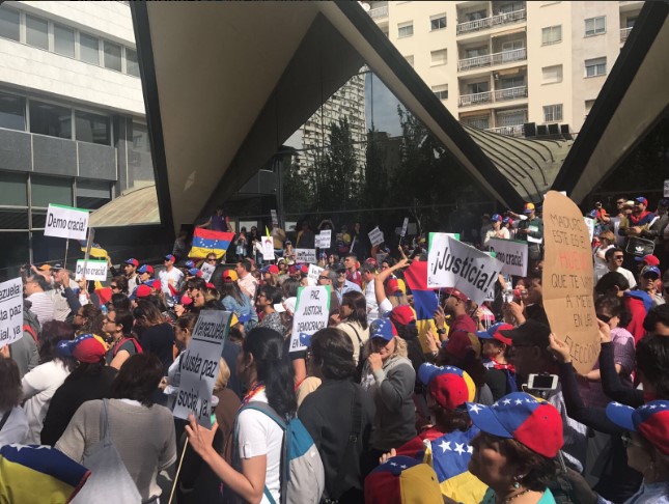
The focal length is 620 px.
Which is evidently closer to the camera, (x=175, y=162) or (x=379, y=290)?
(x=379, y=290)

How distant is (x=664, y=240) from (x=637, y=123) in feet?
21.2

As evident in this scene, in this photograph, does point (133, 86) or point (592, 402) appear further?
point (133, 86)

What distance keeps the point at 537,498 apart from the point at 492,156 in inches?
599

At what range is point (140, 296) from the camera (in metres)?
7.79

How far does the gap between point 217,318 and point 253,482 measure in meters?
0.89

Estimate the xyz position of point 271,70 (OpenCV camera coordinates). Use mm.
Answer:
(-2020, -5812, 19766)

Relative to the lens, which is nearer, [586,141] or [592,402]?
[592,402]

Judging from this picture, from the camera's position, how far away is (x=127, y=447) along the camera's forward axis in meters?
3.26

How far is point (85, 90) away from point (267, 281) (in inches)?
884

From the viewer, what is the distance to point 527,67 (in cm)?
5156

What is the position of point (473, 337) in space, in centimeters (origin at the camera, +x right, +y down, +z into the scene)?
(89, 55, 395)

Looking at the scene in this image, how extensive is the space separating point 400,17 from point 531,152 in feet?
159

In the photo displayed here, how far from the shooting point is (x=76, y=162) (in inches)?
1090

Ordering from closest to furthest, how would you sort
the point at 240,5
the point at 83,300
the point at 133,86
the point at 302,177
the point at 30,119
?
the point at 83,300 → the point at 240,5 → the point at 302,177 → the point at 30,119 → the point at 133,86

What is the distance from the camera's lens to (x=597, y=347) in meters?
3.25

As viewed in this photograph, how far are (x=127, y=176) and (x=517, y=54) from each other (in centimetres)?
3623

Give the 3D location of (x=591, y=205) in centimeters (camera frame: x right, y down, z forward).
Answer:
(652, -117, 1570)

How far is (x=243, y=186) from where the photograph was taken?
69.0 ft

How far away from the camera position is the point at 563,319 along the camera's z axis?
2.99m

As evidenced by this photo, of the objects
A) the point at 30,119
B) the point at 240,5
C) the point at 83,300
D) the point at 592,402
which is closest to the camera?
the point at 592,402

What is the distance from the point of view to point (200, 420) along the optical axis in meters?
3.05

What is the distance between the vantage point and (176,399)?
132 inches
